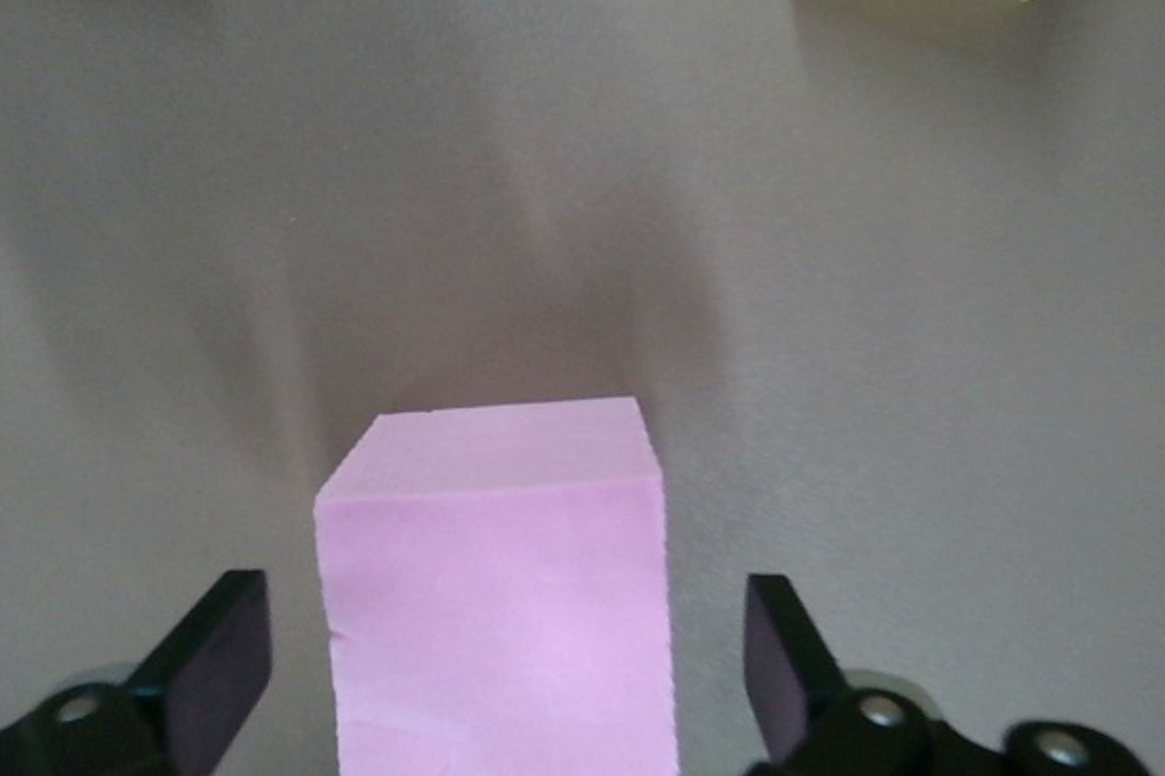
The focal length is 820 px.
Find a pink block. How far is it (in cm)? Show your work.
Location: (500, 610)
Edge pixels: (327, 615), (666, 590)
Span in pixels = √((666 - 327)² + (615 - 590)²) = 340 px
True span ≈ 5.6 cm
Distance from the camera = focal length · true span / span in pixels = 820 · 5.6 / 340 = 13.5 cm
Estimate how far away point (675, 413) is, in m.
0.200
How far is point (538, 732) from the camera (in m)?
0.136
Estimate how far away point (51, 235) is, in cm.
19.3
